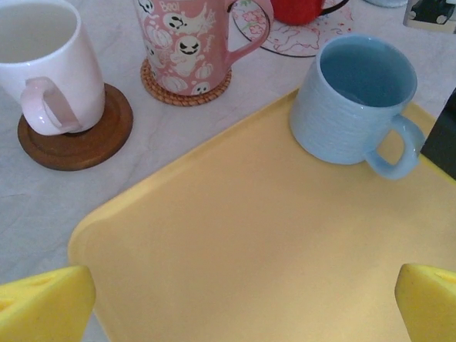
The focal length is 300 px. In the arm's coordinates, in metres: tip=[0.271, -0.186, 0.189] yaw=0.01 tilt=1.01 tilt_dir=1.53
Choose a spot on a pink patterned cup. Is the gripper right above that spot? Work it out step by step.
Pink patterned cup: at (186, 29)
Spot straight below the gripper: (227, 324)
Error right in the image ≈ -0.042 m
Error up in the image ≈ 0.217 m
Image right, in the arm's axes = (cos(yaw), sin(yaw)) = (cos(0.01), sin(0.01)) = (1.000, 0.010)
Image up, in the arm's axes = (-sin(yaw), cos(yaw)) = (-0.010, 1.000)
Move = error right · image right + error up · image up = -0.042 · (1.000, 0.010) + 0.217 · (-0.010, 1.000) = (-0.044, 0.217) m
Goal = tip + move = (0.271, -0.186) + (-0.044, 0.217) = (0.227, 0.031) m
Distance to move = √((-0.044)² + 0.217²) = 0.221 m
Lined up (within 0.02 m)? 0.221 ≥ 0.02, so no
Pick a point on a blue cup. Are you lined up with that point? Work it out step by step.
Blue cup: at (360, 83)
Spot straight below the gripper: (227, 324)
Error right in the image ≈ 0.138 m
Error up in the image ≈ 0.227 m
Image right, in the arm's axes = (cos(yaw), sin(yaw)) = (cos(0.01), sin(0.01)) = (1.000, 0.010)
Image up, in the arm's axes = (-sin(yaw), cos(yaw)) = (-0.010, 1.000)
Move = error right · image right + error up · image up = 0.138 · (1.000, 0.010) + 0.227 · (-0.010, 1.000) = (0.136, 0.228) m
Goal = tip + move = (0.271, -0.186) + (0.136, 0.228) = (0.407, 0.042) m
Distance to move = √(0.136² + 0.228²) = 0.265 m
Lined up (within 0.02 m)? 0.265 ≥ 0.02, so no
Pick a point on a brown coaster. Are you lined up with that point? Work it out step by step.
Brown coaster: at (71, 151)
Spot straight below the gripper: (227, 324)
Error right in the image ≈ -0.155 m
Error up in the image ≈ 0.149 m
Image right, in the arm's axes = (cos(yaw), sin(yaw)) = (cos(0.01), sin(0.01)) = (1.000, 0.010)
Image up, in the arm's axes = (-sin(yaw), cos(yaw)) = (-0.010, 1.000)
Move = error right · image right + error up · image up = -0.155 · (1.000, 0.010) + 0.149 · (-0.010, 1.000) = (-0.156, 0.147) m
Goal = tip + move = (0.271, -0.186) + (-0.156, 0.147) = (0.115, -0.039) m
Distance to move = √((-0.156)² + 0.147²) = 0.214 m
Lined up (within 0.02 m)? 0.214 ≥ 0.02, so no
